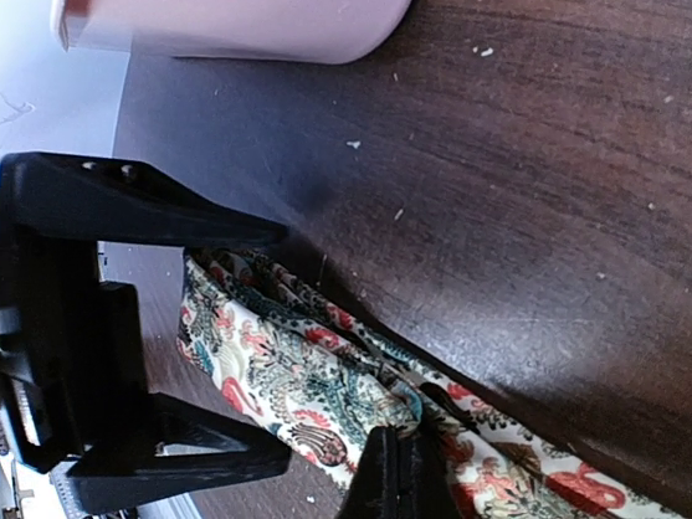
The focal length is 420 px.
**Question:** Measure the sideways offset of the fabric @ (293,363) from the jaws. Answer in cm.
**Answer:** My estimate is 2.8 centimeters left.

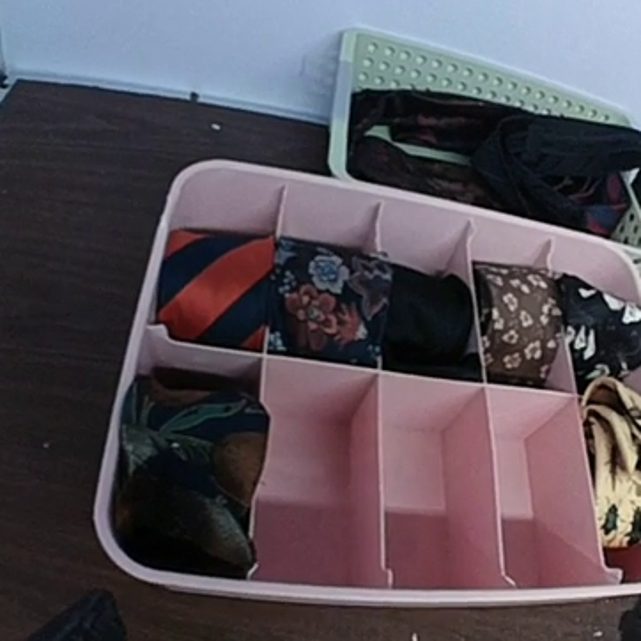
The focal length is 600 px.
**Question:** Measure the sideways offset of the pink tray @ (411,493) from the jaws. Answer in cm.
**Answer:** My estimate is 2.2 centimeters right.

